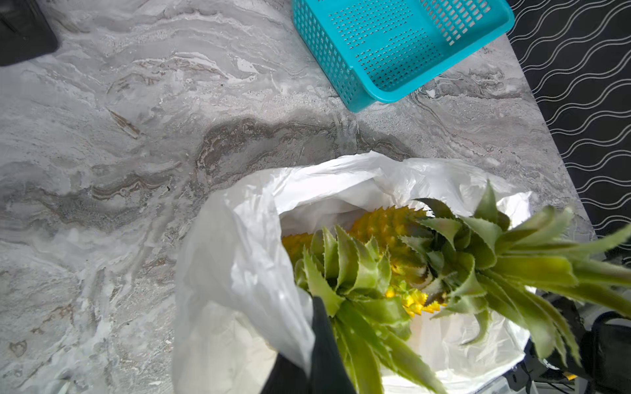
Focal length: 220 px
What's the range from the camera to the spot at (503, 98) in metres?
0.493
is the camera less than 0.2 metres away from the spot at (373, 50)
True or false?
False
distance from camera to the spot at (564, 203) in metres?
0.479
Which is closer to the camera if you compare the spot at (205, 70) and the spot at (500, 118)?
spot at (205, 70)
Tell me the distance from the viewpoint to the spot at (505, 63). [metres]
0.517
